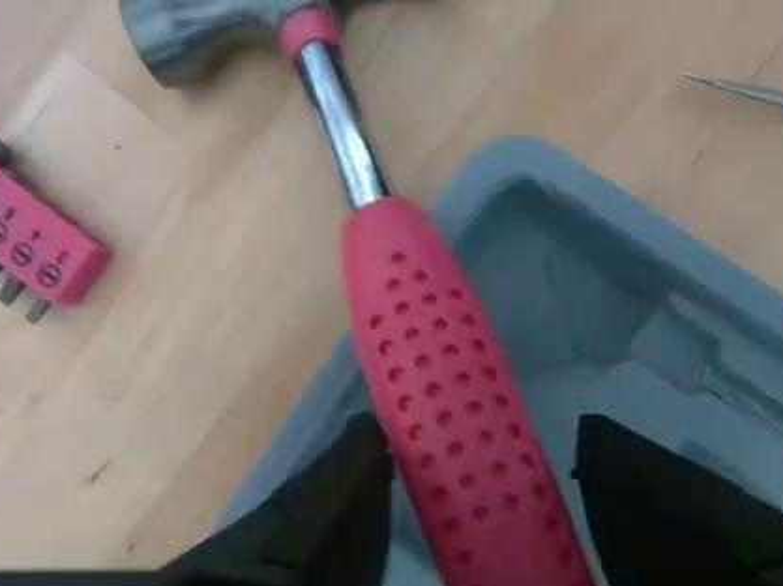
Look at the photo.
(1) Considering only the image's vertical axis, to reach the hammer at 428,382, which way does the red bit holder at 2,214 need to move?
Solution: down
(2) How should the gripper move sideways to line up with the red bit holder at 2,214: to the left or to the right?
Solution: left
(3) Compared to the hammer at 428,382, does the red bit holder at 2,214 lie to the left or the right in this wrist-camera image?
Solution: left
